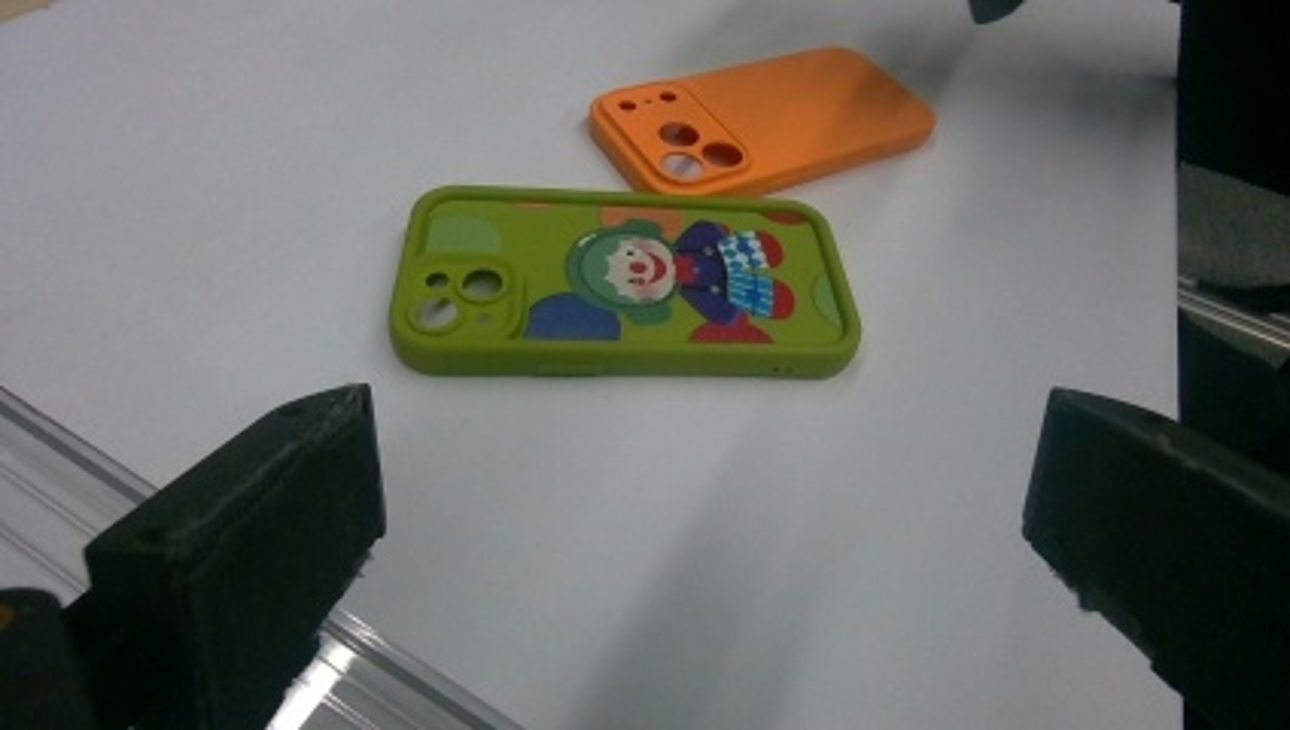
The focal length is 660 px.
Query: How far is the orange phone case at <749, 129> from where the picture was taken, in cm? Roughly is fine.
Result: 27 centimetres
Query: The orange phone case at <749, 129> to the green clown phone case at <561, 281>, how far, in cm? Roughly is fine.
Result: 12 centimetres
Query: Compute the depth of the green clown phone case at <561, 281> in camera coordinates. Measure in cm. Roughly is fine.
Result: 21 centimetres
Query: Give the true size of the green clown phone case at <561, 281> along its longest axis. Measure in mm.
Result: 145 millimetres
